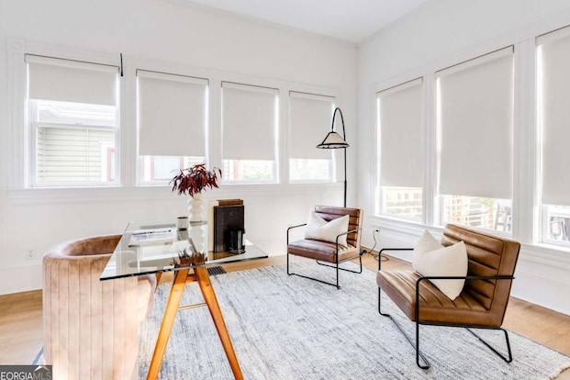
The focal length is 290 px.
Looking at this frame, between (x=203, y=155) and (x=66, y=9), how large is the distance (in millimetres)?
2123

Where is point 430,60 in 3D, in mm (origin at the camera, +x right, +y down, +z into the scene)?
(1875, -1677, 3715)

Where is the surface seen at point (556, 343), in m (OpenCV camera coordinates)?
(1.98, 1.12, 2.09)

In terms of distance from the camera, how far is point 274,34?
4.28 metres

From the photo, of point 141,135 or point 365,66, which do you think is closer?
point 141,135

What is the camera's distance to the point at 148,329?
90.3 inches

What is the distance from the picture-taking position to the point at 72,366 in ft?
4.97

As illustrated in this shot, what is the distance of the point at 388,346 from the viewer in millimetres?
2064

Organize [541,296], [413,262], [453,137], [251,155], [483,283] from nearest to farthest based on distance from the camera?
[483,283], [413,262], [541,296], [453,137], [251,155]

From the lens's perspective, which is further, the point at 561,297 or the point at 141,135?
the point at 141,135

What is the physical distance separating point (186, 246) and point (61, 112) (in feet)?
8.70

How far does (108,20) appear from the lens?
11.1 ft

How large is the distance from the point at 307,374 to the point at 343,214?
2.11 m

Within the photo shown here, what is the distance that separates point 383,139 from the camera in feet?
14.7

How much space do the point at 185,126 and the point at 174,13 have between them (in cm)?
142

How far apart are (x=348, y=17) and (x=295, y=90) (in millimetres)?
1227

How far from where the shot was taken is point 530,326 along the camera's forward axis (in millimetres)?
2342

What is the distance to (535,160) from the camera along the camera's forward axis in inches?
107

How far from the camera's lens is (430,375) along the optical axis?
1762 mm

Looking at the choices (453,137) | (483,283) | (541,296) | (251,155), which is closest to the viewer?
(483,283)

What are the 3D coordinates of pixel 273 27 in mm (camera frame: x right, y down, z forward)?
(-160, -2399, 4252)

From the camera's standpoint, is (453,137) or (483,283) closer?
(483,283)

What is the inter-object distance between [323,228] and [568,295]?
2292mm
